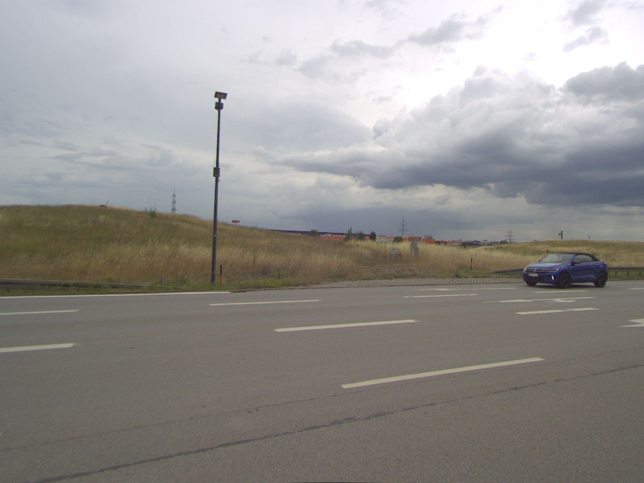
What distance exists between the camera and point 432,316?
27.6 ft

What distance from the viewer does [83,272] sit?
16161mm

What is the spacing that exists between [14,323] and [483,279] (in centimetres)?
1768

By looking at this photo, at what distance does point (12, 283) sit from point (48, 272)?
3303 mm

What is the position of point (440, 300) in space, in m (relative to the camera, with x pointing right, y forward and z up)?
(3.29, 10.85, -1.58)

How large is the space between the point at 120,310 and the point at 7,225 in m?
21.4

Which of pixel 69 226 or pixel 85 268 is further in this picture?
pixel 69 226

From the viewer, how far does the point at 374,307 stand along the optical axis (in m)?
9.44

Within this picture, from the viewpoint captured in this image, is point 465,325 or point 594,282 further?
point 594,282

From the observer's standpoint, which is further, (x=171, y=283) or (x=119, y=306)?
(x=171, y=283)

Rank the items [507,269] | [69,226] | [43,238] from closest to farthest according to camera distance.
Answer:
1. [43,238]
2. [507,269]
3. [69,226]

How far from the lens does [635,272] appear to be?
80.3ft

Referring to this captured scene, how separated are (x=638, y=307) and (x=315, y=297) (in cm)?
872

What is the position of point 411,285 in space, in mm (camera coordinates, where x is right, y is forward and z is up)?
(3601, 15751, -1677)

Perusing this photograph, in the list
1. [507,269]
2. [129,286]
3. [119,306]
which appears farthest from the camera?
[507,269]

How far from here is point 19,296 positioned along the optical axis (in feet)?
36.2

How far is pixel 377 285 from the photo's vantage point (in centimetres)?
1511

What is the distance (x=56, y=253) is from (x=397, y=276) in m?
16.0

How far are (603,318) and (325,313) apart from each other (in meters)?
6.18

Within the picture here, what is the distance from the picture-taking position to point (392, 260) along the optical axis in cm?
2705

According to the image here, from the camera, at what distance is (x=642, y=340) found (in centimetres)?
647

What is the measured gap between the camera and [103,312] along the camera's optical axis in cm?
850

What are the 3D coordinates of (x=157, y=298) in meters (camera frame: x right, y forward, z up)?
(-4.44, 10.88, -1.49)
